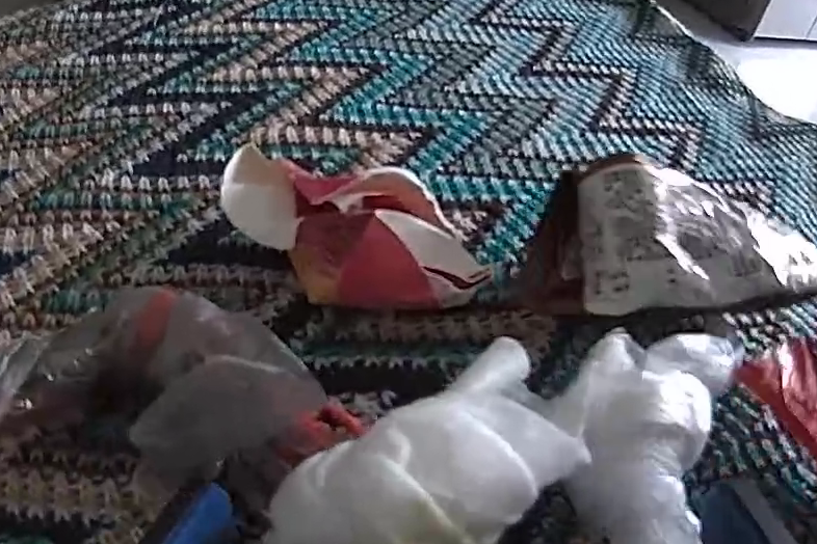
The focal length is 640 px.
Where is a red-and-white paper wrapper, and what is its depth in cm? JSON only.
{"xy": [364, 240], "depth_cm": 14.3}
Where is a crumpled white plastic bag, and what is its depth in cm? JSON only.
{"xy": [416, 520], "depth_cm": 9.7}
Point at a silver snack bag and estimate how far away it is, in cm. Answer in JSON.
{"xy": [676, 240], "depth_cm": 16.1}
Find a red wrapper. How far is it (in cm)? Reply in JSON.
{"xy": [811, 416], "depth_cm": 13.9}
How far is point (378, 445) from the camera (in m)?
0.102
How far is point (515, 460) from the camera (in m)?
0.108
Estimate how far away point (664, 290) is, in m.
0.160
